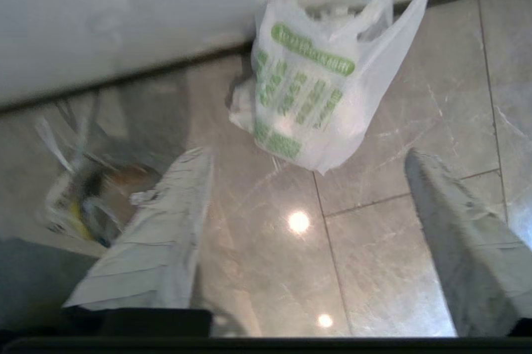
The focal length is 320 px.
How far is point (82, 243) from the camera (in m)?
0.667
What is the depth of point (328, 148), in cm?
56.8
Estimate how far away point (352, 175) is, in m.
0.697
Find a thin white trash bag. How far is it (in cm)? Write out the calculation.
Pixel: (325, 60)
Endpoints: (257, 34), (385, 90)
Size in the image = sqrt((385 - 257)**2 + (90 - 34)**2) = 140 px
True size ~ 22.1 cm
Depth = focal length * true size / size in the image = 320 * 22.1 / 140 = 50.5 cm
